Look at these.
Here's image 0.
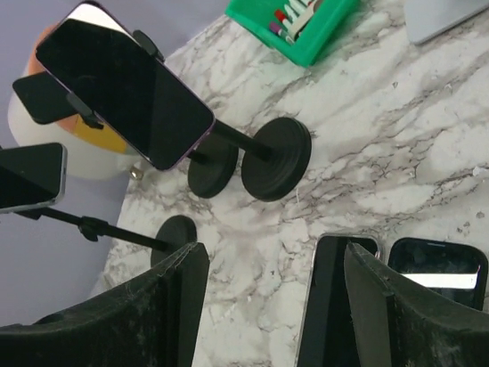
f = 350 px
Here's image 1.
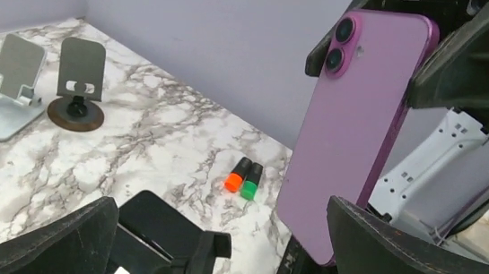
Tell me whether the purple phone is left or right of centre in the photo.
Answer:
right
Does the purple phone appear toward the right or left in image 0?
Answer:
left
